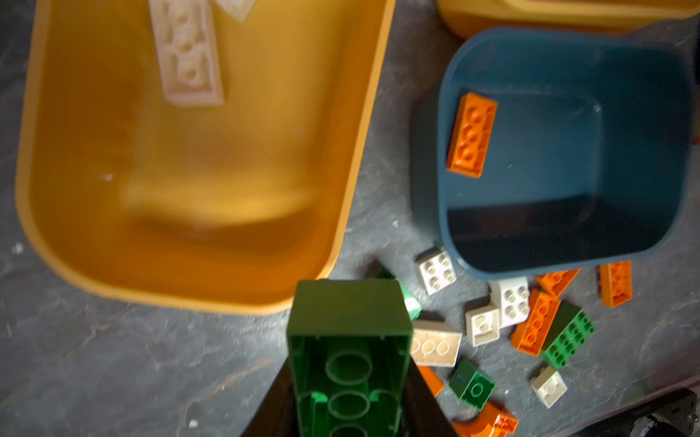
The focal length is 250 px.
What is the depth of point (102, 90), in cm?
14.6
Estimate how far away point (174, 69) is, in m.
0.160
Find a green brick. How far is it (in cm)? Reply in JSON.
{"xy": [472, 386], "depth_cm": 25.0}
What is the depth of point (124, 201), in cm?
17.2
